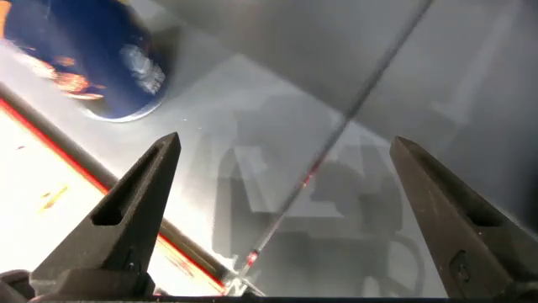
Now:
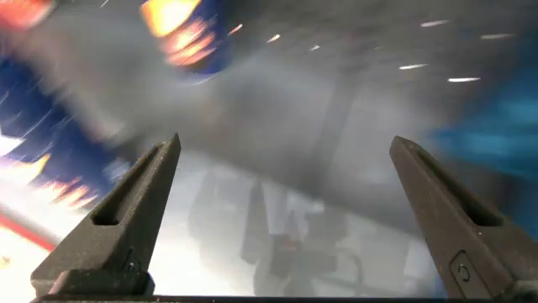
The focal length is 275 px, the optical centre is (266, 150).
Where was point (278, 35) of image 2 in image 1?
out of view
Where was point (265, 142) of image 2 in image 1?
[308, 38]
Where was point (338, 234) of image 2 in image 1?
[380, 173]
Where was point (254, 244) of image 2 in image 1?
[267, 161]
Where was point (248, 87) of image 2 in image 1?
out of view
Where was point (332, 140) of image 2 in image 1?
[401, 51]
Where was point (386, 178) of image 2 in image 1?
[464, 116]
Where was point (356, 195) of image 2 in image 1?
[416, 129]
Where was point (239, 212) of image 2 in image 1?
[256, 118]
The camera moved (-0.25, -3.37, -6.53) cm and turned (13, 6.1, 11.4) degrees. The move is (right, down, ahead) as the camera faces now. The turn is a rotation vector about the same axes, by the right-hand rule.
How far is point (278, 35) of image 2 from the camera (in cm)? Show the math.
In image 1: out of view, so can't triangulate
Depth ≈ 33.9 cm
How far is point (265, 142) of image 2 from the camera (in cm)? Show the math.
In image 1: (308, 38)
Lens distortion: small
With the camera's turn undone = (308, 38) rotated by (-13, -6.1, -11.4) degrees = (261, 103)
Shift in y = 103 - 142 = -39 px
Pixels from centre = 103 - 150 = -47 px
Depth = (focal length · move down - pixels from centre · move ahead) / shift = (275 · (-3.37) - (-47) · (-6.53)) / (-39) = (-926.75 - 306.91) / (-39) = -1233.66 / (-39) = 31.6 cm
